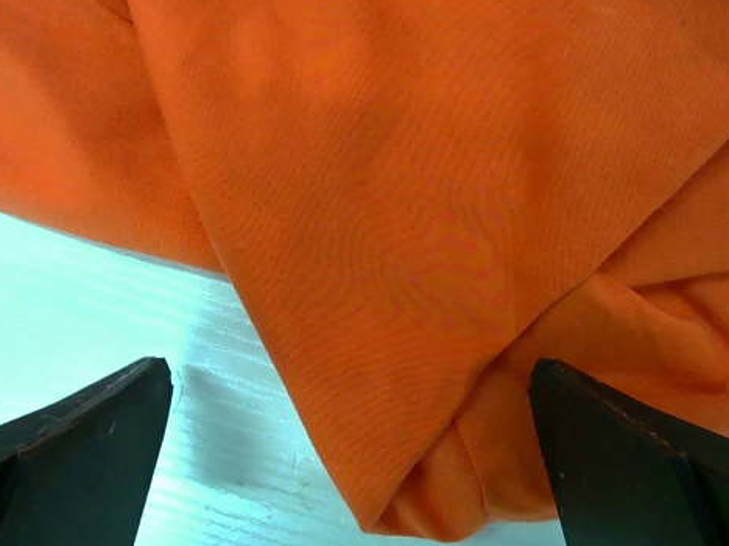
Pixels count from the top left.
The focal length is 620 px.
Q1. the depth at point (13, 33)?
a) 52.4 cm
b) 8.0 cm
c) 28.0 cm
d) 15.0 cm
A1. d

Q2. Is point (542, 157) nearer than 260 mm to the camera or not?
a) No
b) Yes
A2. b

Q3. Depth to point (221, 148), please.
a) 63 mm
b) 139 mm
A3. b

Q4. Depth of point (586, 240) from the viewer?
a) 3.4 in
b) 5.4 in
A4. b

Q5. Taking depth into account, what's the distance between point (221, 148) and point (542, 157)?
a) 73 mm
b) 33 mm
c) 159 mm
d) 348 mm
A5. a

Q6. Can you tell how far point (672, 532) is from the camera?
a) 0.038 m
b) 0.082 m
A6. b

